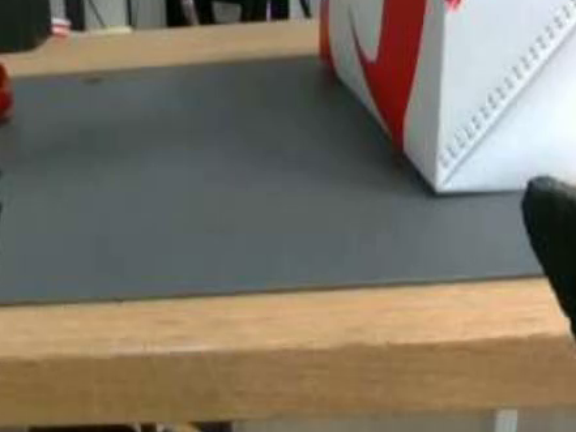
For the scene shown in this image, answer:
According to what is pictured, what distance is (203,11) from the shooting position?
8.857ft

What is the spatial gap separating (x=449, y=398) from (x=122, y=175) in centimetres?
20.8

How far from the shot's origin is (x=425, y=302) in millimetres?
235

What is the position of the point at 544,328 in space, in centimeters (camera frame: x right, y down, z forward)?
(8.1, 2.7, 21.9)

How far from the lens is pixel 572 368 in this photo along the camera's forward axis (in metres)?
0.218

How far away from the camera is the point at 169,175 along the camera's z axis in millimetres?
351

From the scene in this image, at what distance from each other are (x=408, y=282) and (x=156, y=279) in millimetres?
97

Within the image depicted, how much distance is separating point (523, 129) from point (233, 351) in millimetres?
169

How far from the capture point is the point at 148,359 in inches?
8.38

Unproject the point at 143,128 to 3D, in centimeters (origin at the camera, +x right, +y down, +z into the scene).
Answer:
(-10.0, -4.5, 42.8)

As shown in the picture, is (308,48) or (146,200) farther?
(308,48)

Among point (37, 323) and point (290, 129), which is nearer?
point (37, 323)

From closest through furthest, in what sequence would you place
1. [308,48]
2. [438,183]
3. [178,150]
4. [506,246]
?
1. [506,246]
2. [438,183]
3. [178,150]
4. [308,48]

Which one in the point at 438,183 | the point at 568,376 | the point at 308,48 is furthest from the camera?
the point at 308,48

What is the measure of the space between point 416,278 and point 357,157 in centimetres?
12.2

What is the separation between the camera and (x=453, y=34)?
29.0cm

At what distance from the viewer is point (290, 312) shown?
23.2 centimetres

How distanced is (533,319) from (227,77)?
374 mm

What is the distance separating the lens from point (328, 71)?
548 mm

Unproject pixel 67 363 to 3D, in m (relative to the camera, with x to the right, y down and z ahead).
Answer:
(-0.075, 0.038, 0.212)

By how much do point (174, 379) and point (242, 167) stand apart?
0.500 feet

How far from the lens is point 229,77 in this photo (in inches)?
21.76

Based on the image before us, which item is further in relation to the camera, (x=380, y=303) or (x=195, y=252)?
(x=195, y=252)
